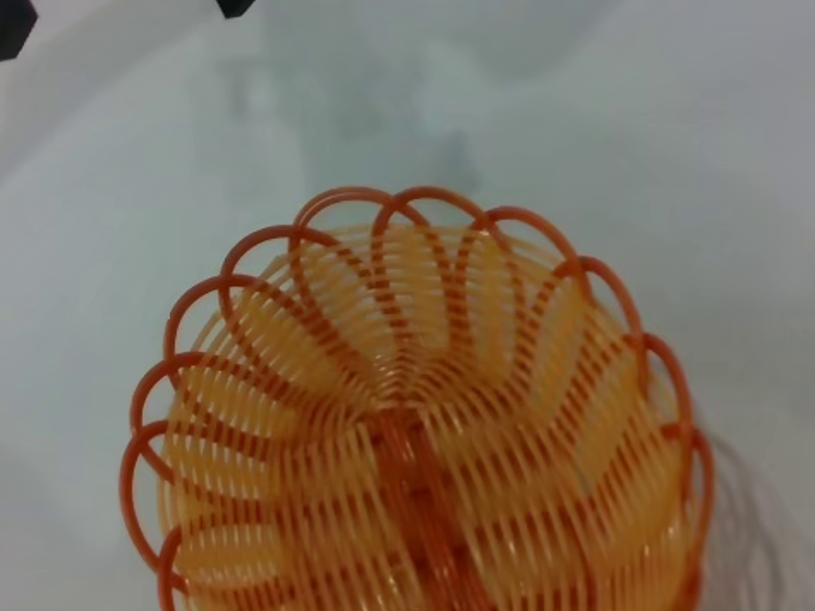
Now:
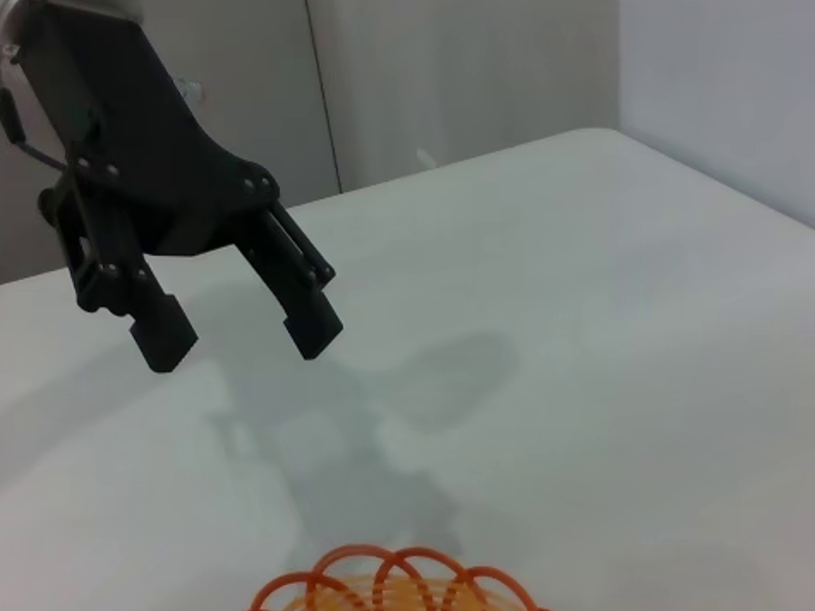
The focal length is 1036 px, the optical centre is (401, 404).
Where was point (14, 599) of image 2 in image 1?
out of view
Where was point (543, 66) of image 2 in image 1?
out of view
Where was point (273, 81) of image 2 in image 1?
out of view
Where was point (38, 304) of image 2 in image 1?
out of view
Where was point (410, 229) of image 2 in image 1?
out of view
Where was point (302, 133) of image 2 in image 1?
out of view
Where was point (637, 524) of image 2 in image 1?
[707, 135]
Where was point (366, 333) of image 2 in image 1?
out of view
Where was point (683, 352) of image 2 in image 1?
out of view
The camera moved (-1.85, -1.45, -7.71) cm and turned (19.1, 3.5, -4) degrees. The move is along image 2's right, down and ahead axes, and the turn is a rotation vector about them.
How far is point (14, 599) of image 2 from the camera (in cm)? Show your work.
Match in image 1: out of view, so can't triangulate
Depth by eye ~ 47.5 cm
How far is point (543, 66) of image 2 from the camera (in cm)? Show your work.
Match in image 1: out of view, so can't triangulate
Depth by eye ~ 106.3 cm
